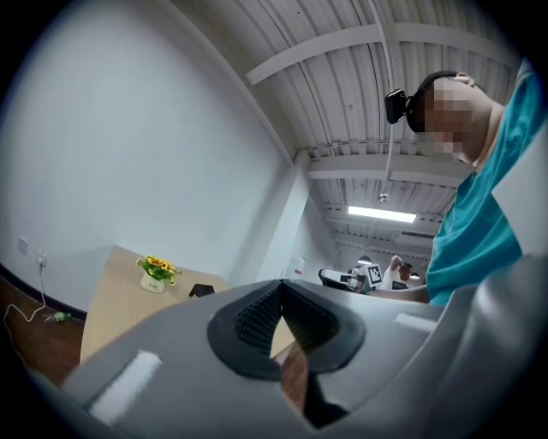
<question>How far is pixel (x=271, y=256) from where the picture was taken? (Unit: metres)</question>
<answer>Close to 1.493 m.</answer>
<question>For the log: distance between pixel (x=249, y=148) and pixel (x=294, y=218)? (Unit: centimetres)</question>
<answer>My estimate is 107.5 cm.</answer>
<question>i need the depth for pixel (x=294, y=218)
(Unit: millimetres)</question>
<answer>Approximately 1820 mm.</answer>
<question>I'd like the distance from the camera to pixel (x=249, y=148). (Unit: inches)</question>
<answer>I'd estimate 51.2 in.</answer>
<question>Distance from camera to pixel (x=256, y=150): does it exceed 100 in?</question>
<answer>no</answer>
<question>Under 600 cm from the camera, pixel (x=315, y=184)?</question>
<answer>yes</answer>
